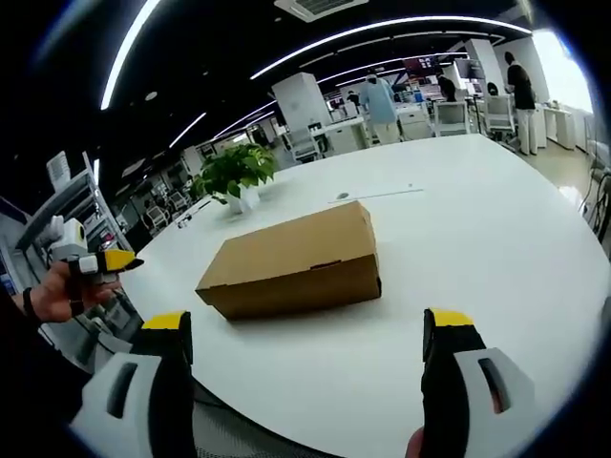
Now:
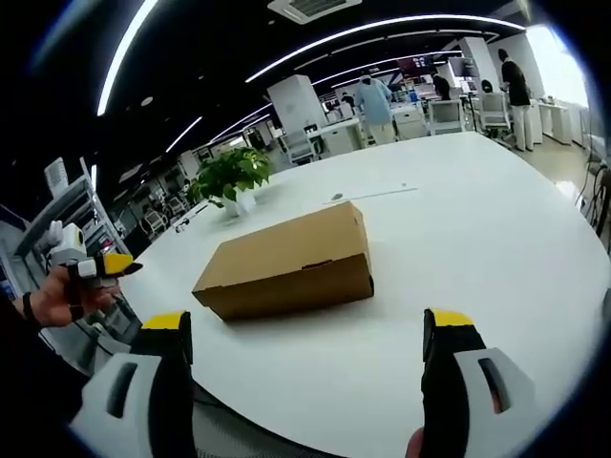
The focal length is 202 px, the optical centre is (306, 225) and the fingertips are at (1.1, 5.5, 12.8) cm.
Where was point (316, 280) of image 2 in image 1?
[323, 280]
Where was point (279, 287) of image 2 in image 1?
[283, 287]
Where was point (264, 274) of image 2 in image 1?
[271, 273]
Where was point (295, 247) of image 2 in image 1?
[301, 246]
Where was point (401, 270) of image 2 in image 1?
[407, 271]
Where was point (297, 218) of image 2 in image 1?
[303, 217]
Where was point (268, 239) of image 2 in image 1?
[275, 237]
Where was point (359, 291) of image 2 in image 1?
[366, 292]
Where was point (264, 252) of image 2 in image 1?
[271, 250]
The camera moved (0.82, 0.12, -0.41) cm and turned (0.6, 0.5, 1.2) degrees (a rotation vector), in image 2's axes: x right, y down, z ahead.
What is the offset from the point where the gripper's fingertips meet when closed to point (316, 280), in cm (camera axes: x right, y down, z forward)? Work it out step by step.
Same point in image 1: (323, 280)
Lens distortion: small
Without the rotation = (323, 280) rotated by (-0.6, -0.5, -1.2) degrees = (322, 282)
Shift in x = 322 - 316 = 6 px, too small to triangulate
Estimated depth ≈ 25.9 cm
Right of the camera = (x - centre x) * depth / focal length = (316 - 306) * 25.9 / 202 = 1.3 cm
Down from the camera = (y - centre y) * depth / focal length = (280 - 225) * 25.9 / 202 = 7.1 cm
From the fingertips = (right, down, depth) - fingertips = (1.3, 7.1, 25.9) - (1.1, 5.5, 12.8) = (0.2, 1.6, 13.1) cm
Between the fingers? no
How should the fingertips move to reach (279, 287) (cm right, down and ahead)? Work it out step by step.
Same point in image 1: (283, 287)
Lens distortion: small
Without the rotation = (283, 287) rotated by (-0.6, -0.5, -1.2) degrees = (282, 290)
Shift in x = 282 - 279 = 3 px, too small to triangulate
Estimated depth ≈ 27.2 cm
Right of the camera ≈ -3.8 cm
Down from the camera ≈ 8.8 cm
From the fingertips = (right, down, depth) - fingertips = (-3.8, 8.8, 27.2) - (1.1, 5.5, 12.8) = (-4.9, 3.3, 14.4) cm
Between the fingers? no
